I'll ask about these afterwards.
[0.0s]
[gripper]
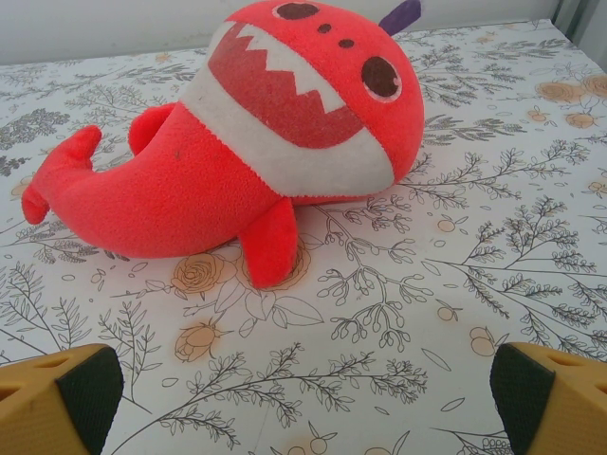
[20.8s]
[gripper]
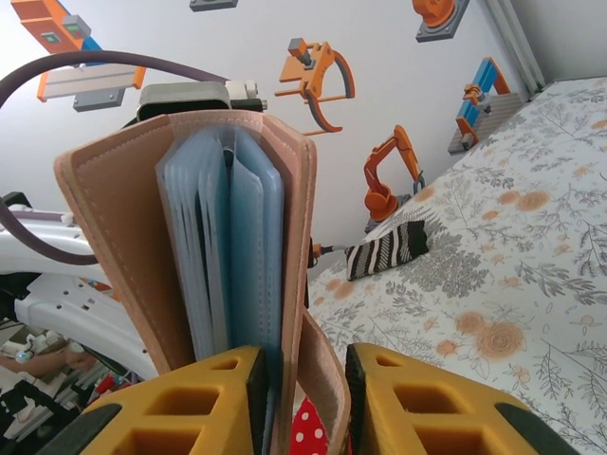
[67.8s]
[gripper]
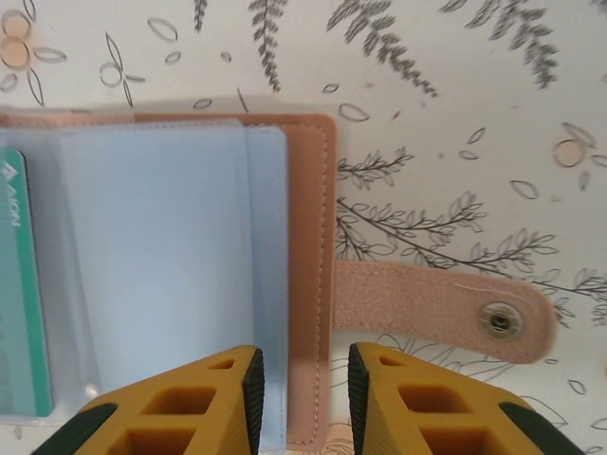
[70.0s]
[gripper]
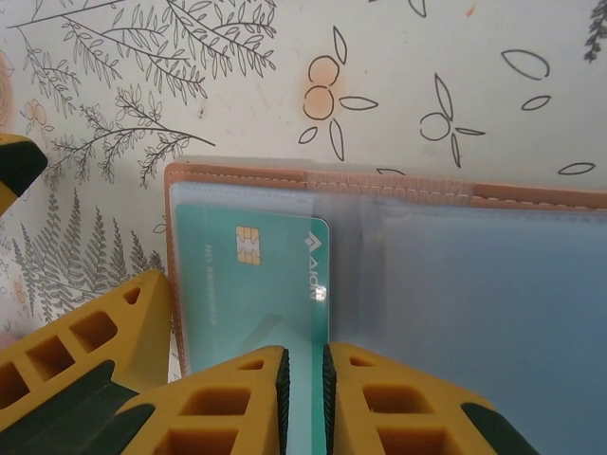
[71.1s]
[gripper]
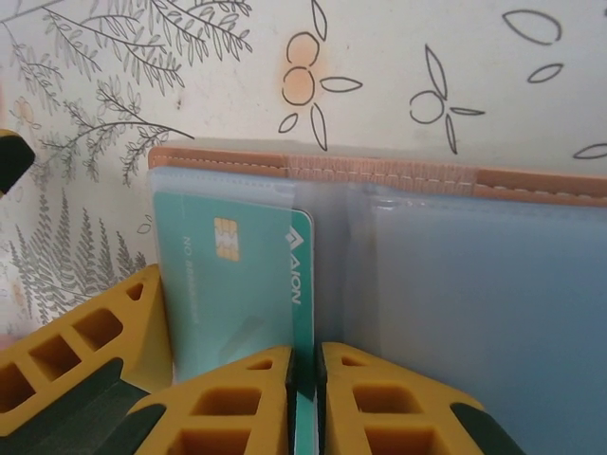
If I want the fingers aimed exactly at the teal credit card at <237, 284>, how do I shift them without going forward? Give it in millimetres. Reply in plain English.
The planar move that aligns the end effector with the teal credit card at <237, 284> is 18 mm to the left and 15 mm up.
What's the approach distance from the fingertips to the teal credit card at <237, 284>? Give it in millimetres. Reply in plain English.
To be level with the teal credit card at <237, 284>, the gripper must still advance 12 mm.
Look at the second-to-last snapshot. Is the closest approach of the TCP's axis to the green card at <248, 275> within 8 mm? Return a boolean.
false
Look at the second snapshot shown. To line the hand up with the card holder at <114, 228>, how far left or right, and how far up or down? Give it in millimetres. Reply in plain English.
The planar move that aligns the end effector with the card holder at <114, 228> is 40 mm to the left and 37 mm up.
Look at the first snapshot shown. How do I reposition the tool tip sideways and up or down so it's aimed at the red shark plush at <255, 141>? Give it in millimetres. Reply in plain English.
To line the gripper up with the red shark plush at <255, 141>, it should move 22 mm to the left and 33 mm up.
